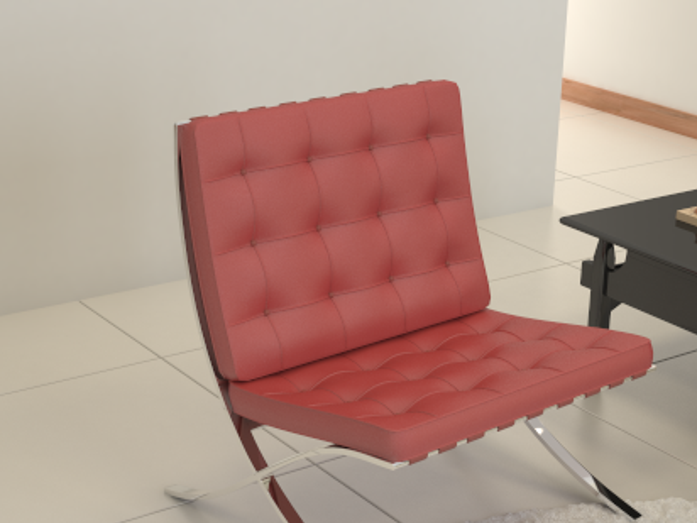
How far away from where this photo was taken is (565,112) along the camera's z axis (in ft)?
21.2

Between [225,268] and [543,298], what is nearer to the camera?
[225,268]

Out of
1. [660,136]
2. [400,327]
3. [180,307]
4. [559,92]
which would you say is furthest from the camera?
[660,136]

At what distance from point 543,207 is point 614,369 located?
2309 millimetres

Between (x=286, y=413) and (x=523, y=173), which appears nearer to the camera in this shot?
(x=286, y=413)

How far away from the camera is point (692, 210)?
11.9 feet

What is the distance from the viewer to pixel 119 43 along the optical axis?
4021 mm

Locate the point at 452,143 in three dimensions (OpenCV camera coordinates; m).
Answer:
(0.22, -0.26, 3.22)

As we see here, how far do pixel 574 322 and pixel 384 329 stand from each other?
3.88ft

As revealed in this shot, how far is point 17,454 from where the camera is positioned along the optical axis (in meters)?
3.29

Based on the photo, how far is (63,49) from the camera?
3.94 meters

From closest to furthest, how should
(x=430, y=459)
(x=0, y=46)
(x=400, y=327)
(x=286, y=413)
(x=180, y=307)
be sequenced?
(x=286, y=413)
(x=400, y=327)
(x=430, y=459)
(x=0, y=46)
(x=180, y=307)

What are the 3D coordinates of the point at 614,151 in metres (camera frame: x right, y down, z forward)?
(1.05, -0.43, 5.87)

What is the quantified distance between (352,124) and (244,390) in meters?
0.59

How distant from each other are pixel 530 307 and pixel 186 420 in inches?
46.7

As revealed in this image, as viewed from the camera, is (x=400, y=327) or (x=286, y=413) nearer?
(x=286, y=413)

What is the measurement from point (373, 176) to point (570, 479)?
0.80 metres

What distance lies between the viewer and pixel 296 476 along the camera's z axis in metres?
3.22

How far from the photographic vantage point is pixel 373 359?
3007 mm

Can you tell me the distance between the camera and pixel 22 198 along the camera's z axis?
399cm

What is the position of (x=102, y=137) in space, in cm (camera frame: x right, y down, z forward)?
(-67, -33, 407)

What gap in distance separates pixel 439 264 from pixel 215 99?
129 centimetres

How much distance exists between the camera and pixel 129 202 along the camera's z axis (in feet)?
13.7
